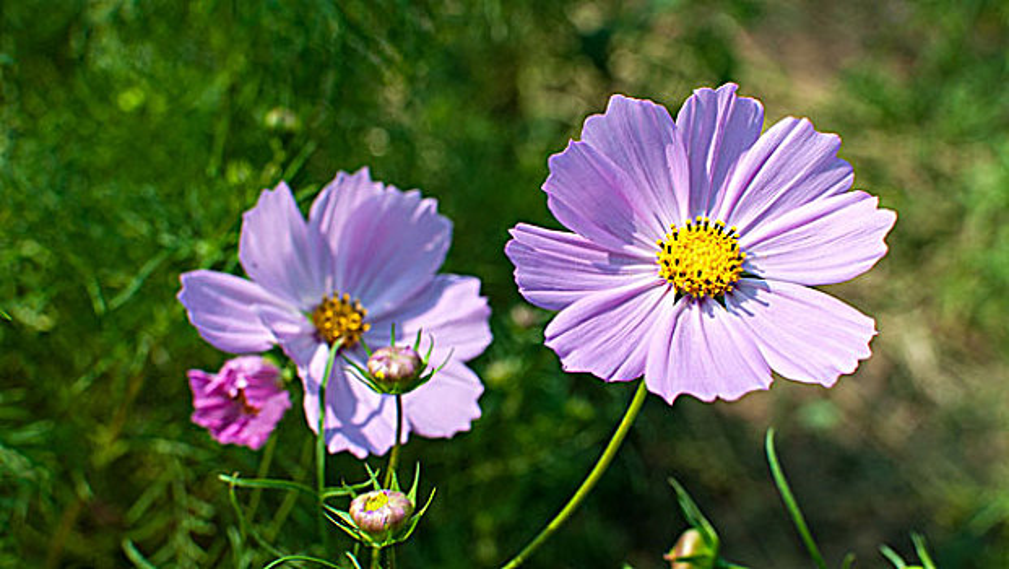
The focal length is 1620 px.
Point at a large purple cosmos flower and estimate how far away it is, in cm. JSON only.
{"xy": [702, 251], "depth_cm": 30.9}
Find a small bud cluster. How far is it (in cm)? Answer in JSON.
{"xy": [397, 368], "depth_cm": 28.6}
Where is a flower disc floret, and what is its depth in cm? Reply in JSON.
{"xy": [701, 257], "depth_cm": 31.0}
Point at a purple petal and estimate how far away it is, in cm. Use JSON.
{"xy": [803, 329], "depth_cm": 30.0}
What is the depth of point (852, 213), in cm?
30.5
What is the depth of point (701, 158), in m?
0.311
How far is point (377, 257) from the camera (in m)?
0.346
